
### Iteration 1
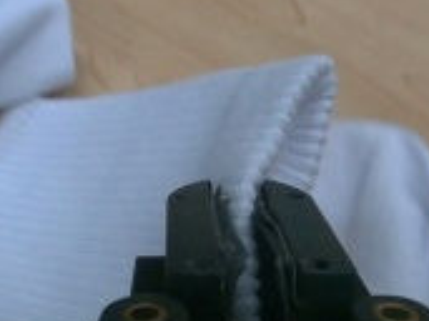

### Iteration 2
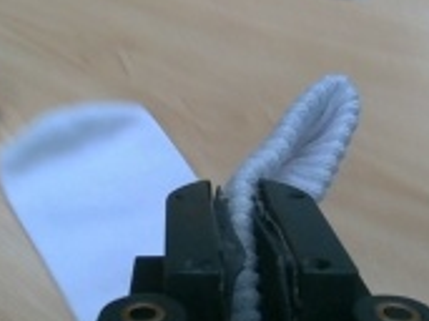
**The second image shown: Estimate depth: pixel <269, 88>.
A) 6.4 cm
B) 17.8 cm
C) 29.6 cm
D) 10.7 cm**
C)


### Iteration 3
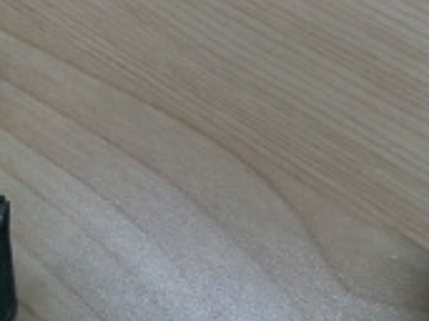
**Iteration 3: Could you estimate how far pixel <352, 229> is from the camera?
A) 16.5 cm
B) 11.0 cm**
B)

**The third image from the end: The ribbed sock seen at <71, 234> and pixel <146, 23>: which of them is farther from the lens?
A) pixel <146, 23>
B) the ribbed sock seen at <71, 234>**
A)

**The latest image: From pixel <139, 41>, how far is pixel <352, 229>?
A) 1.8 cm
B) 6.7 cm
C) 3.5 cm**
B)

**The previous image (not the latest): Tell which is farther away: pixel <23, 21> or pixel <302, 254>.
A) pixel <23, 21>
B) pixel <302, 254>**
A)

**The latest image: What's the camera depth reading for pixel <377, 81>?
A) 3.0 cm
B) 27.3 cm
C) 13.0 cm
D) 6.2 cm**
C)

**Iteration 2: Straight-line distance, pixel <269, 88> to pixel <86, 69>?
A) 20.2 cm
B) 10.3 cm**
B)

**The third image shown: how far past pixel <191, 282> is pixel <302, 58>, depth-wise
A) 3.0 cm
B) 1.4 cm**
A)

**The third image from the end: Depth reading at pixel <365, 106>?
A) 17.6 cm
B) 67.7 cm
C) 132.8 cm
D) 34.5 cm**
A)

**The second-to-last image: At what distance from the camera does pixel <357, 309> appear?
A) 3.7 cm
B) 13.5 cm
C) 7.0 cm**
C)

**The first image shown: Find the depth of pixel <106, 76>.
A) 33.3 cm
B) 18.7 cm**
B)

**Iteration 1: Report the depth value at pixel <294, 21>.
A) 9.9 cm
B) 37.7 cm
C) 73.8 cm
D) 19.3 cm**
D)

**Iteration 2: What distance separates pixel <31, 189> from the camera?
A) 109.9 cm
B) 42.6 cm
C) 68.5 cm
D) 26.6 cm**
D)

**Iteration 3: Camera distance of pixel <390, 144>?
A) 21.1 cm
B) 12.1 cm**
B)

